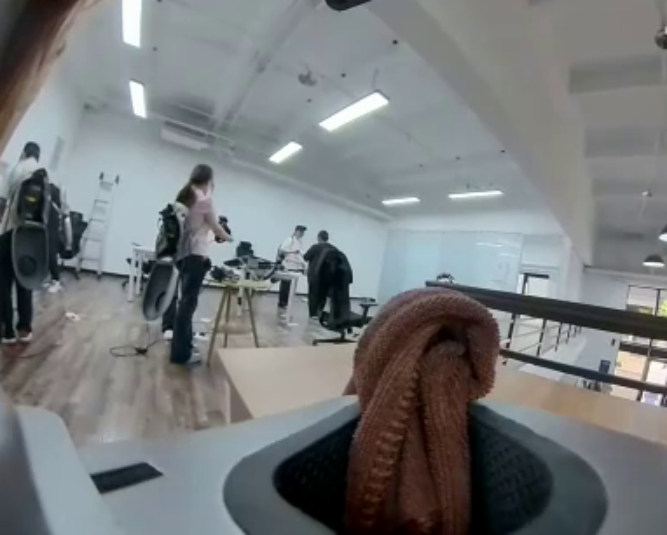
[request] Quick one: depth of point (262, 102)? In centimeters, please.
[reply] 478.8 centimeters from the camera.
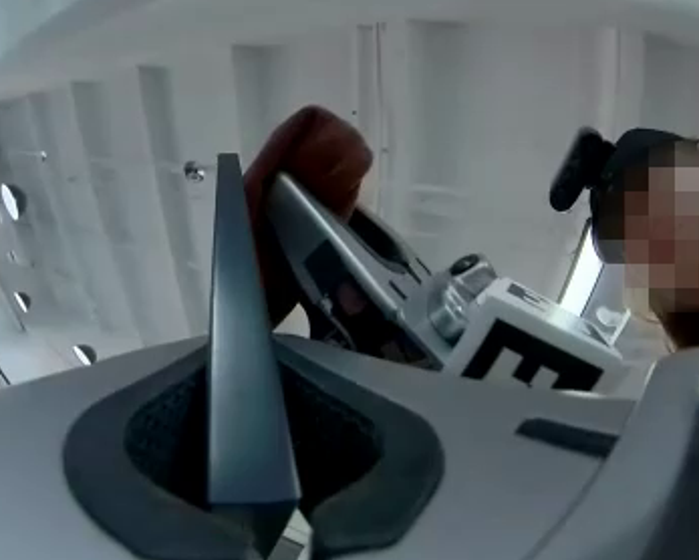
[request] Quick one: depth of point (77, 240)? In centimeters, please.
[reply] 423.7 centimeters from the camera.
